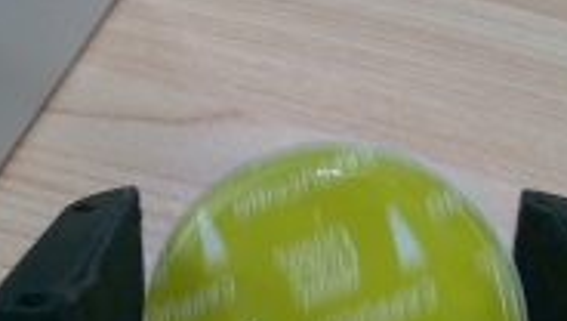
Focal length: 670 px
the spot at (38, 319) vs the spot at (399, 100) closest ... spot at (38, 319)
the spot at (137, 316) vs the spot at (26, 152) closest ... spot at (137, 316)
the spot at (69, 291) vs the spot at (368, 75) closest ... spot at (69, 291)
